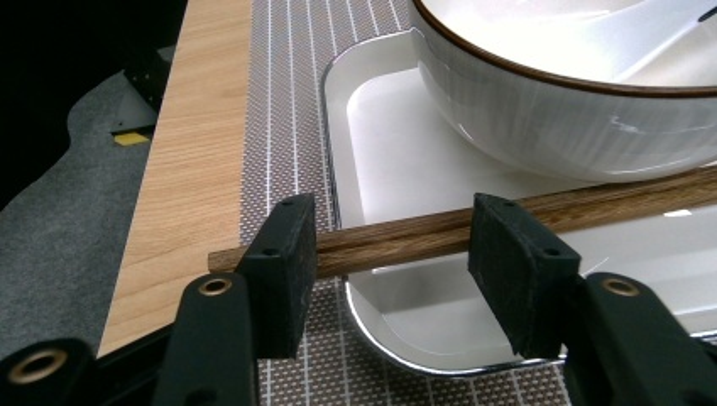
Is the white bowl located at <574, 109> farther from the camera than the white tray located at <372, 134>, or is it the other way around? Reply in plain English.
Between the white bowl located at <574, 109> and the white tray located at <372, 134>, the more distant from the lens is the white tray.
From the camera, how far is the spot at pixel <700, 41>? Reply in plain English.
Measured from the camera, the spot at pixel <700, 41> is 10.8 centimetres away.
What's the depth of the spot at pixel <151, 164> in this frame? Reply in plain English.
The z-distance from the camera to the spot at pixel <151, 164> is 18.2 centimetres.
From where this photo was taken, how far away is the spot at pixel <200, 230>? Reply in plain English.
The estimated depth of the spot at pixel <200, 230> from the camera is 15.7 centimetres.
